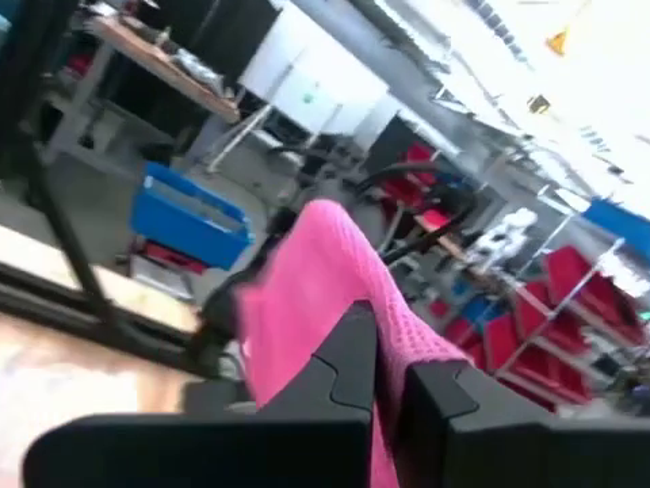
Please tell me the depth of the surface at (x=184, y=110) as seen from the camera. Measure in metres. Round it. 3.06 metres.
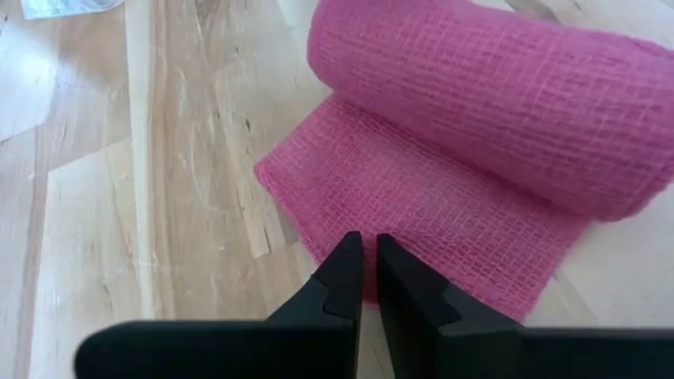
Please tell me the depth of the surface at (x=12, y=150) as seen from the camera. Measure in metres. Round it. 0.14 metres.
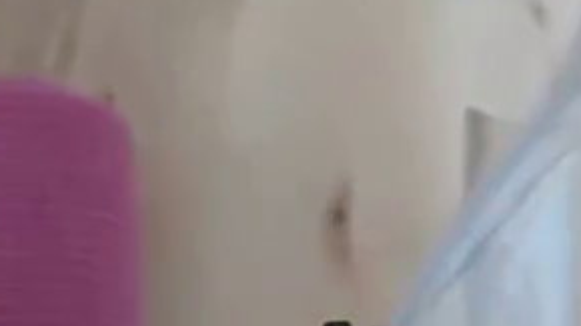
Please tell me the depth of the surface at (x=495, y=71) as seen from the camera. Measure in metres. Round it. 0.24 metres.
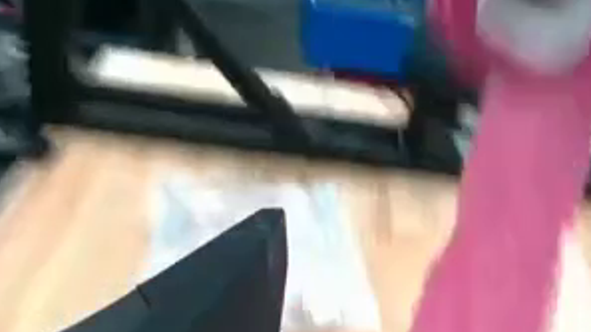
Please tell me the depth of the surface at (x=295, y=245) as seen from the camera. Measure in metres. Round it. 0.52 metres.
